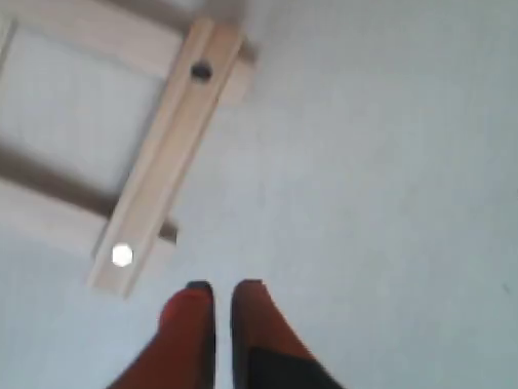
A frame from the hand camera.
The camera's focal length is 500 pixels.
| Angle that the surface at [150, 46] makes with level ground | 30° |
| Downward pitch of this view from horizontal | 74° |
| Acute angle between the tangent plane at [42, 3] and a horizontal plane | 48° |
